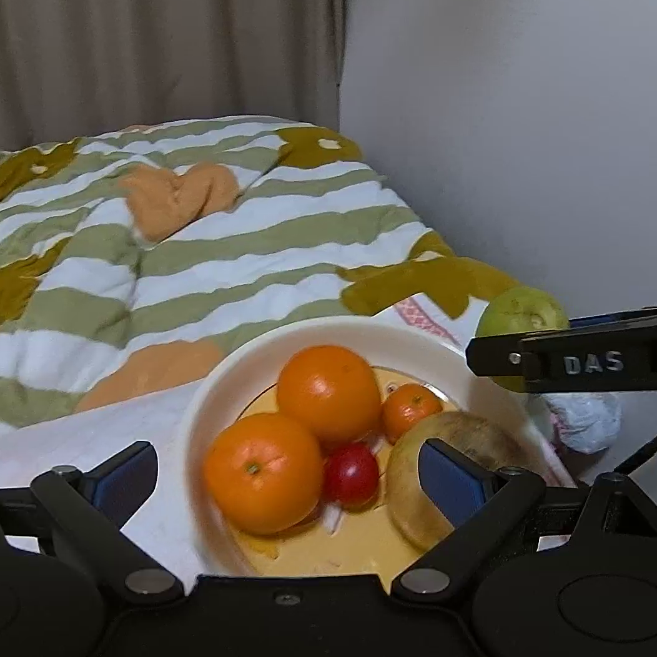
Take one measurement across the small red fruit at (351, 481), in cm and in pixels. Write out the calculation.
True span ≈ 3.4 cm
Edge pixels: (351, 443), (351, 508)
Span in pixels = 508 − 443 = 65 px
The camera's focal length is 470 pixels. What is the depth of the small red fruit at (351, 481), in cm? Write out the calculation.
Distance = focal length × true span ÷ span in pixels = 470 × 3.4 ÷ 65 = 24.6 cm
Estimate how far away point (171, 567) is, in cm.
21.5
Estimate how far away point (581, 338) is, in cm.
12.7
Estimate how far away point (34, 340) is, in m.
0.496
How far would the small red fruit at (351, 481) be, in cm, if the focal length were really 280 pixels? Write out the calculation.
Distance = focal length × true span ÷ span in pixels = 280 × 3.4 ÷ 65 = 14.6 cm
